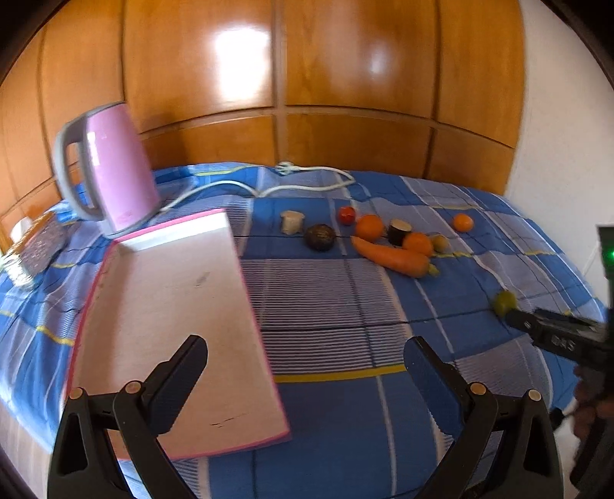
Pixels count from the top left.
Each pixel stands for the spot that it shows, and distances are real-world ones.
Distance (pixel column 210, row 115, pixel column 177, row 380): 21.2 inches
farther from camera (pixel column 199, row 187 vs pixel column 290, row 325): pixel column 199, row 187
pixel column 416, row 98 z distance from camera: 16.2 inches
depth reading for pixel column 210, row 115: 16.4 inches
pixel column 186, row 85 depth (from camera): 13.9 inches
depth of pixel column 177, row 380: 2.9 inches
